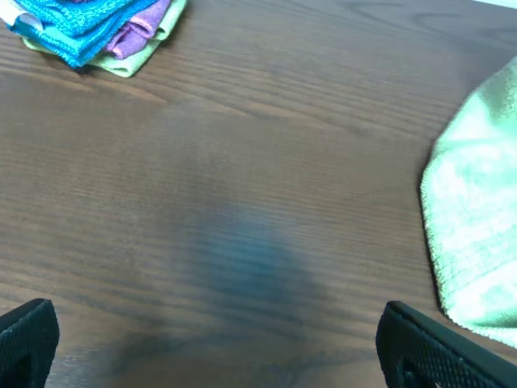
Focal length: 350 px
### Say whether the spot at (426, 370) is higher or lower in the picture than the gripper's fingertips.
The spot at (426, 370) is lower in the picture.

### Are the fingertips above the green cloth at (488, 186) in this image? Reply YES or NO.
NO.

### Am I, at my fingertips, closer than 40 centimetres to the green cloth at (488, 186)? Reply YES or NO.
YES

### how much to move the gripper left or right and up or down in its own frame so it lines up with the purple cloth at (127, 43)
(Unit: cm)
You'd move 7.3 centimetres to the left and 5.7 centimetres up.

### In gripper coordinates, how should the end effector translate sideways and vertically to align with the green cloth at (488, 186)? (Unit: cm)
In the gripper's own frame, pointing the fingers straight at the green cloth at (488, 186) calls for a shift of 21.5 centimetres to the right and 4.2 centimetres down.

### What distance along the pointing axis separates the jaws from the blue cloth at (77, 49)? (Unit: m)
0.210 metres.

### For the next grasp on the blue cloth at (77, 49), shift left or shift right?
Confirmed: left.

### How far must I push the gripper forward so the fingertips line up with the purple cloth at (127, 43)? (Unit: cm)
24.9 centimetres in the pointing direction.

